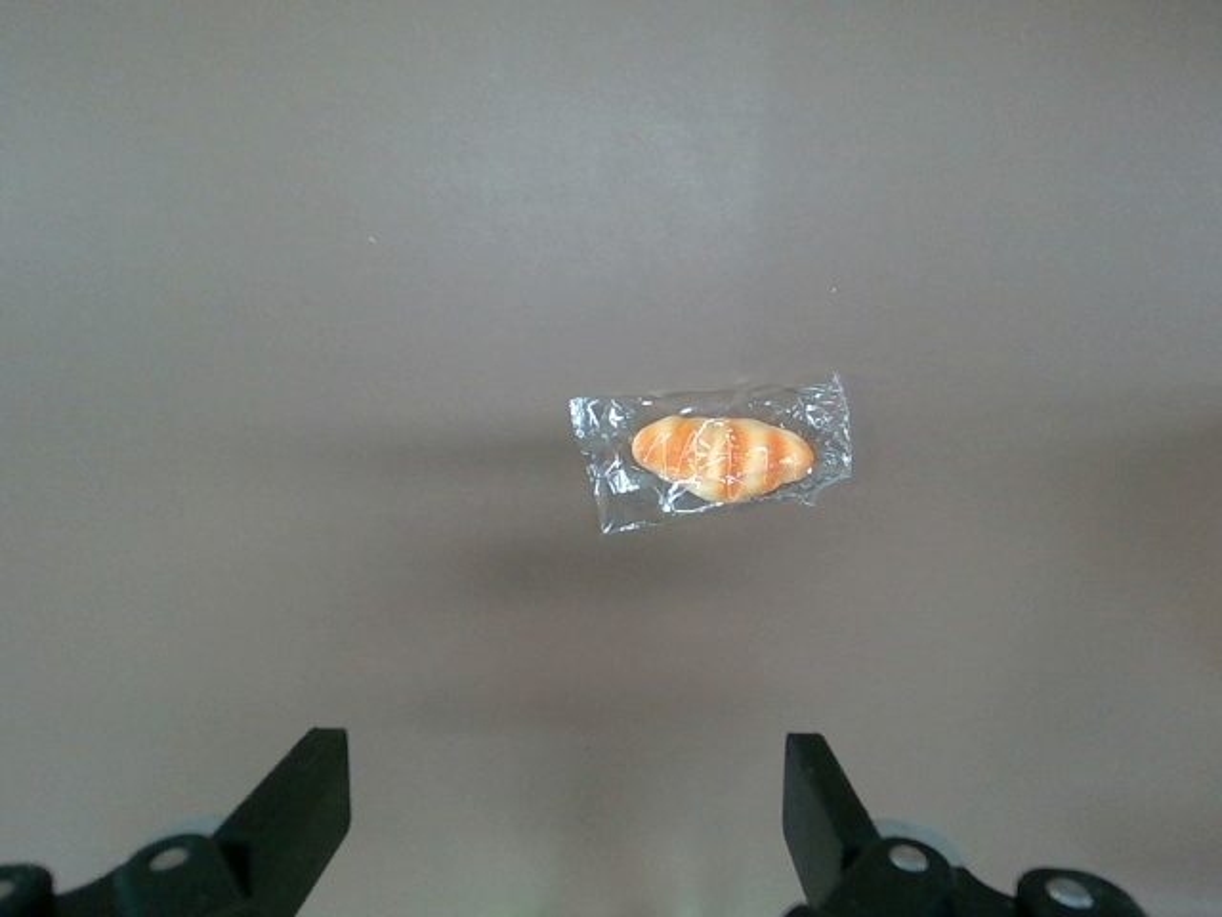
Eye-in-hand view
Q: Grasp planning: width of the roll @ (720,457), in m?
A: 0.062 m
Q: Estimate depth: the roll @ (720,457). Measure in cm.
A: 53.5 cm
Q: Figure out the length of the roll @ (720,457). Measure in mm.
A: 131 mm
